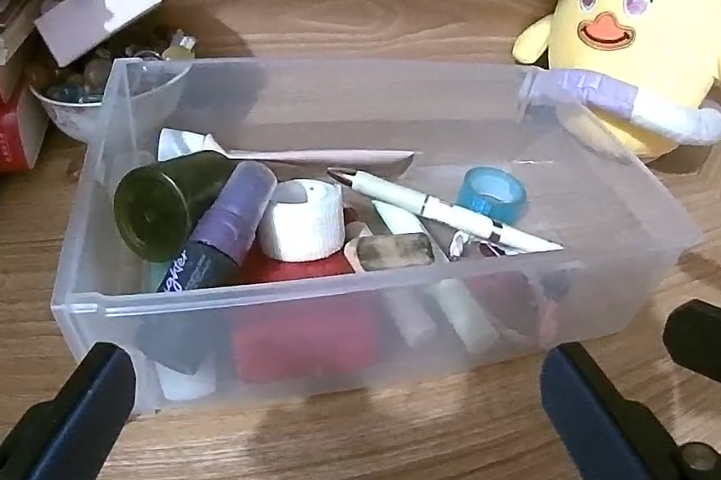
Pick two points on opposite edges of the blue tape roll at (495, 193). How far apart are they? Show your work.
True size ≈ 4.0 cm
Edge pixels: (463, 178), (525, 208)
Apparent size = √((525 - 463)² + (208 - 178)²) = 69 px
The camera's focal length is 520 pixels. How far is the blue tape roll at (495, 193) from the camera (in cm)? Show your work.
Depth = focal length × true size / apparent size = 520 × 4.0 / 69 = 30.1 cm
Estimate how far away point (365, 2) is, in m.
0.375
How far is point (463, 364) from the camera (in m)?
0.213
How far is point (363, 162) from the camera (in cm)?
28.2
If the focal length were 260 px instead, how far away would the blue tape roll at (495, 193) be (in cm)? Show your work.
Depth = focal length × true size / apparent size = 260 × 4.0 / 69 = 15.1 cm
